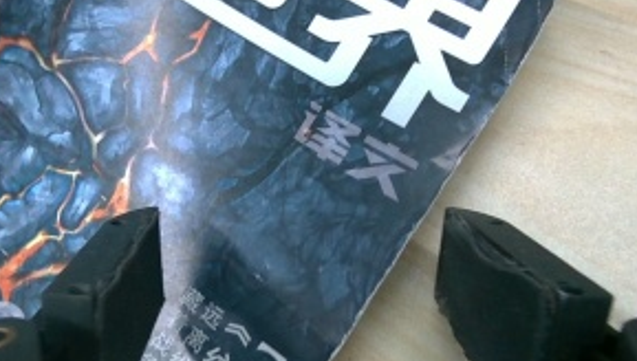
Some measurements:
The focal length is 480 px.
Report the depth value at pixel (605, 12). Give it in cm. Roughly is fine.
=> 13 cm
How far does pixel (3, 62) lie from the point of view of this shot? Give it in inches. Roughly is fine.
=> 4 in
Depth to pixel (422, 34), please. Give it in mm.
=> 98 mm
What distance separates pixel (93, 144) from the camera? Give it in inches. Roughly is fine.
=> 4 in
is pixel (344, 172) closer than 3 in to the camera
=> no
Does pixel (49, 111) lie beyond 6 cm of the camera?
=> yes
